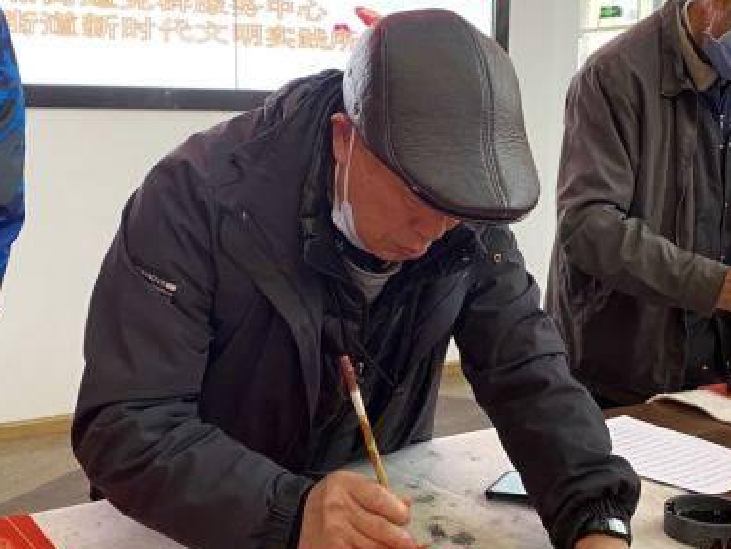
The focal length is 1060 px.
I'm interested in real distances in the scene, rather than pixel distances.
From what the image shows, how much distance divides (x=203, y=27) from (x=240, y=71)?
0.67ft

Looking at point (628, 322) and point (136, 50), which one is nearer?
point (628, 322)

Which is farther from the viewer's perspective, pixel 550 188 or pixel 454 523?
pixel 550 188

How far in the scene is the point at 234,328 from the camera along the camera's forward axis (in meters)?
1.19

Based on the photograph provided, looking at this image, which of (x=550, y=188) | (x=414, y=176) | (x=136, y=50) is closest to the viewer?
(x=414, y=176)

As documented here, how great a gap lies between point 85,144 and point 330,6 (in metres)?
1.01

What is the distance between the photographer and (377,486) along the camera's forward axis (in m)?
1.01

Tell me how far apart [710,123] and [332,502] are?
50.9 inches

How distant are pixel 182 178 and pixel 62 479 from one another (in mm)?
2386

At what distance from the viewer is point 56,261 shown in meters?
3.70

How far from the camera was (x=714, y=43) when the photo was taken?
1.89 metres

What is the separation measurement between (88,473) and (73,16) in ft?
8.84

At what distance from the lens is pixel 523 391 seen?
4.14 ft

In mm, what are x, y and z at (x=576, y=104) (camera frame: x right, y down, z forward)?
(399, -321, 1968)

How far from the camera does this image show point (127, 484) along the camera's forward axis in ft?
3.53

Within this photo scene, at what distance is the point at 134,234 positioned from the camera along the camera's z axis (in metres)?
1.16

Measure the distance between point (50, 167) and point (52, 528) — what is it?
2.60 m

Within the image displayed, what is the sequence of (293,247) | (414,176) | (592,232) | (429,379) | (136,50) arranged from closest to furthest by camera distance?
1. (414,176)
2. (293,247)
3. (429,379)
4. (592,232)
5. (136,50)

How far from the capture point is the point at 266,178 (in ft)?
3.79

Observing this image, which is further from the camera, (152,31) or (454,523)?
(152,31)

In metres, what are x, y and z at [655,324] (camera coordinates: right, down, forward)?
(0.53, 0.09, 1.92)

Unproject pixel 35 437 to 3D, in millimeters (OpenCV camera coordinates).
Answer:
(-1121, 555, 3756)

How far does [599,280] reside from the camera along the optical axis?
1.92 meters
